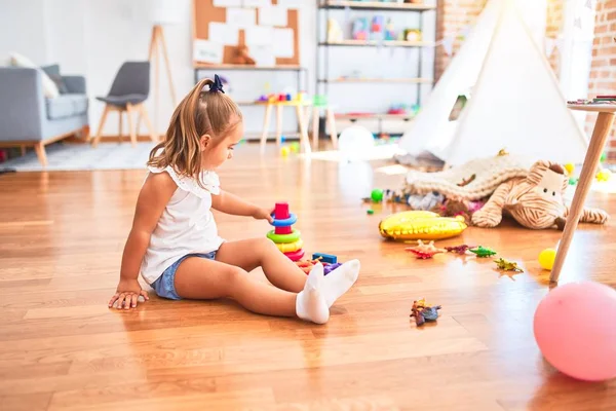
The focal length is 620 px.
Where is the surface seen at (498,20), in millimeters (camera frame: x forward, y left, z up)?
(3363, -1041, 1013)

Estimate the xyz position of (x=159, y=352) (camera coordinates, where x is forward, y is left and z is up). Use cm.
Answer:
(112, 27, -27)

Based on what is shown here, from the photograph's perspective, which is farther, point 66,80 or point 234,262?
point 66,80

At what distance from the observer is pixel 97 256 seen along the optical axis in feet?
5.88

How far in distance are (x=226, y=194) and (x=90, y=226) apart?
851 millimetres

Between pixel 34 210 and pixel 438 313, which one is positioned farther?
pixel 34 210

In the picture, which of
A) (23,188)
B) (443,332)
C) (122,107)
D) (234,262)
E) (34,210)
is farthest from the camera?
(122,107)

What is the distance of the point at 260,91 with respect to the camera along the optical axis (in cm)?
556

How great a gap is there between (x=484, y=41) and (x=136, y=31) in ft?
10.0

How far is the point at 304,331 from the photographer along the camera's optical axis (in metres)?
1.22

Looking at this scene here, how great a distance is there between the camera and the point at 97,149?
464 cm

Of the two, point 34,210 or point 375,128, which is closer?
point 34,210

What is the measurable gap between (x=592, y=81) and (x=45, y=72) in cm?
385

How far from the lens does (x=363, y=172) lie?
3.46 metres

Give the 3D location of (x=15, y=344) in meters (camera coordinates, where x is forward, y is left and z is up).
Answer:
(1.17, 0.55, -0.26)

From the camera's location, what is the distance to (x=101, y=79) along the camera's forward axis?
210 inches

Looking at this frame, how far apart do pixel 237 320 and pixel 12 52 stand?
13.2ft

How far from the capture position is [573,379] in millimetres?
1015

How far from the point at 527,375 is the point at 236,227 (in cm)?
128

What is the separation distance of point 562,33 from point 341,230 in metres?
3.57

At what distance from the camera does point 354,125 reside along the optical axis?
537 cm

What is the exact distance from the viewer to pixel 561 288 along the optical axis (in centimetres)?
103

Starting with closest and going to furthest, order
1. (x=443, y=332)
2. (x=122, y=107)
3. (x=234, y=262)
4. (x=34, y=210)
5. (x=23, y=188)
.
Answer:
(x=443, y=332), (x=234, y=262), (x=34, y=210), (x=23, y=188), (x=122, y=107)
